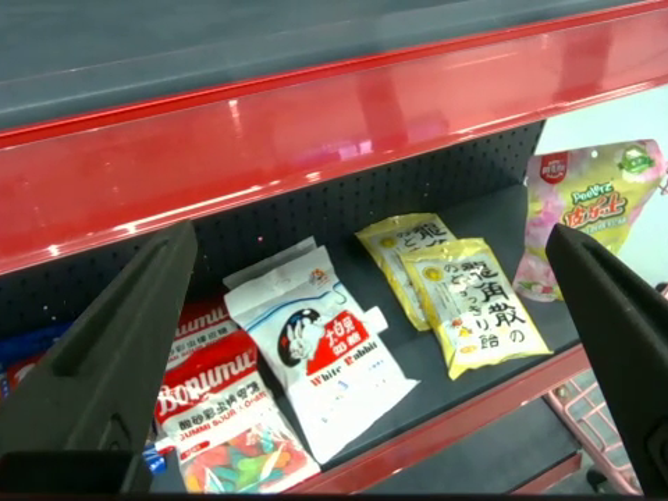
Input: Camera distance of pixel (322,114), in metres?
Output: 0.167 m.
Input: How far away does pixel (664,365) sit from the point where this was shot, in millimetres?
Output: 80 mm.
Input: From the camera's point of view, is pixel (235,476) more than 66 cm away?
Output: No.
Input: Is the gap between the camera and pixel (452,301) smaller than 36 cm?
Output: No.
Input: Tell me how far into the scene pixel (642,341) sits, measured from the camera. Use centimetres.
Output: 8.6 cm.
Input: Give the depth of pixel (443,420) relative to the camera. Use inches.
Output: 20.2 in.
